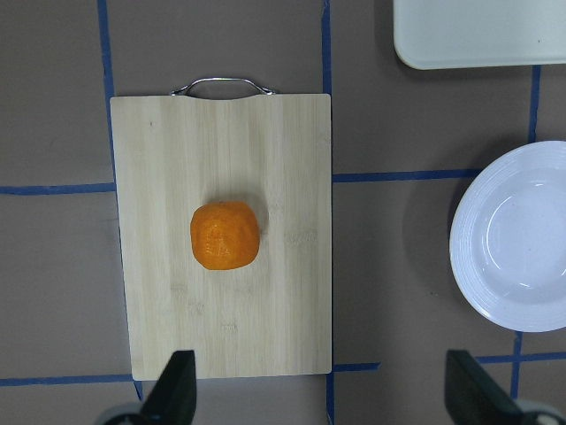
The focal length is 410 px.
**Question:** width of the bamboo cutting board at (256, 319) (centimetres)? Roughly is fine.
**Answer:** About 24 centimetres.

